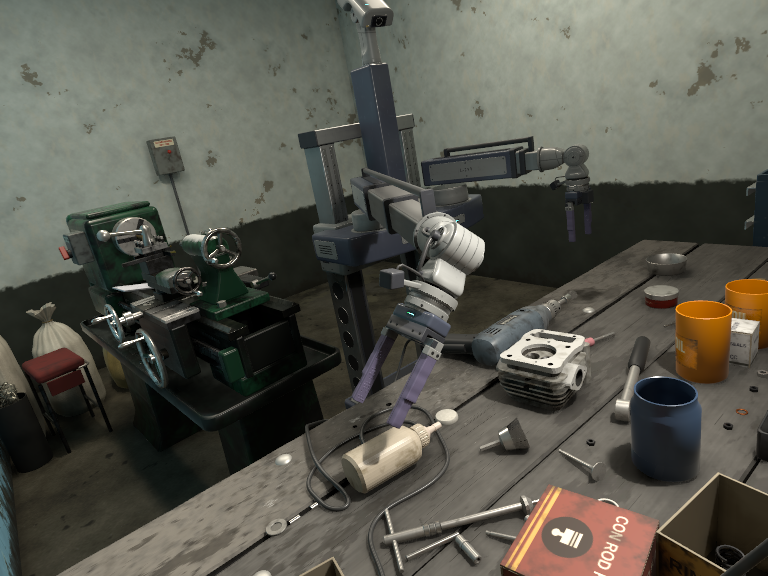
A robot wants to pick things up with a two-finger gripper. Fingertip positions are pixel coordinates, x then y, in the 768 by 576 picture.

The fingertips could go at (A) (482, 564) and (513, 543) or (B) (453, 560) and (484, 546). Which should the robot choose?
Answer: B

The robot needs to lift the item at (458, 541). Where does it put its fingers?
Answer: [[456, 558], [480, 544]]

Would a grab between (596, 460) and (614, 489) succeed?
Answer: Yes

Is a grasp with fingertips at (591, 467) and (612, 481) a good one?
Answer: Yes

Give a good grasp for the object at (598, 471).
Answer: [[587, 467], [611, 483]]

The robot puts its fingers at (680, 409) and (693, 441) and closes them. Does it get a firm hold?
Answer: Yes

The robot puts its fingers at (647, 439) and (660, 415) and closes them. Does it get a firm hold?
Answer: Yes

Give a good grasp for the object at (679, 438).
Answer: [[623, 416], [709, 427]]

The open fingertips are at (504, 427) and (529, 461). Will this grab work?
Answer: Yes

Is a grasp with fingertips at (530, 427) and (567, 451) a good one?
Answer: No

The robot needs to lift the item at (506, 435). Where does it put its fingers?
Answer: [[495, 456], [530, 431]]

